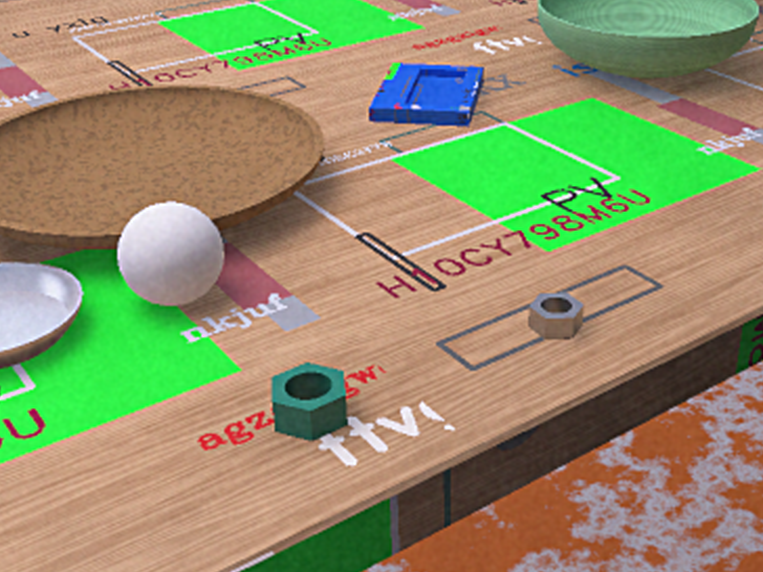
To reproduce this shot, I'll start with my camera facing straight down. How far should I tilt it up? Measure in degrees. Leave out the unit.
59
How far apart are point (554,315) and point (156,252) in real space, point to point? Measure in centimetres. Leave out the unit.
16.0
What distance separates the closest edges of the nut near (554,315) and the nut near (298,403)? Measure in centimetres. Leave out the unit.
8.6
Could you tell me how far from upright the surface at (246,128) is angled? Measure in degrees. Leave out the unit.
64
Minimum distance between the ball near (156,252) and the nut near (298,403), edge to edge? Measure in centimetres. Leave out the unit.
7.1
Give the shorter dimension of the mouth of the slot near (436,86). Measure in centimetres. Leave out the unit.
2.9
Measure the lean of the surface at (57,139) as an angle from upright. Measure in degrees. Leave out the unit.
64
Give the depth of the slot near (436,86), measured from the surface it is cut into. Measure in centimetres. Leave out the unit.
0.5
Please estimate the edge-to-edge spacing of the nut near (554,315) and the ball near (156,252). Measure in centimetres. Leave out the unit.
12.8
